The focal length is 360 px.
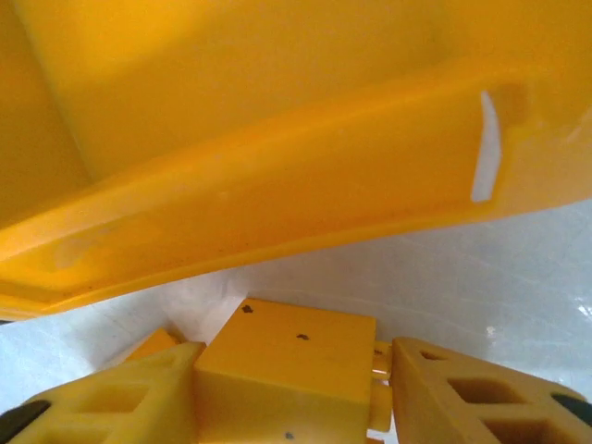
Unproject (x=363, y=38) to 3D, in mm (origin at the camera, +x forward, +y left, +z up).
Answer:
(76, -15, 39)

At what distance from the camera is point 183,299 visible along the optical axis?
114 millimetres

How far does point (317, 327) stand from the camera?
0.304ft

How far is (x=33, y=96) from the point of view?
3.65 inches

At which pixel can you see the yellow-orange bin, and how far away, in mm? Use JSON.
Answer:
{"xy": [277, 166], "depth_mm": 46}

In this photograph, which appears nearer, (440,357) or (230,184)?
(230,184)

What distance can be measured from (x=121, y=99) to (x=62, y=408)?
0.07 meters

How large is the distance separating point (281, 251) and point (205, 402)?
4.2 centimetres

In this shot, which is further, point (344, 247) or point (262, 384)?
point (344, 247)

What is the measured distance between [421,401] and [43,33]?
12.5 centimetres

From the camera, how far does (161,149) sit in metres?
0.10

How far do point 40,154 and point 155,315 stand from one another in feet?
0.19

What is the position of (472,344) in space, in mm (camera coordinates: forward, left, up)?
(94, -47, -31)

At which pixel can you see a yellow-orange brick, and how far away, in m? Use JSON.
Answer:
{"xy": [287, 356], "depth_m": 0.081}

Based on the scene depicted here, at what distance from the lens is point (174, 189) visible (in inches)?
1.99

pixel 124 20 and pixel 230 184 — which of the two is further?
pixel 124 20

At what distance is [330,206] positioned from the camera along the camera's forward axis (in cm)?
5.3

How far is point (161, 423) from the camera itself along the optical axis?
2.44 inches

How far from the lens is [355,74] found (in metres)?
0.08
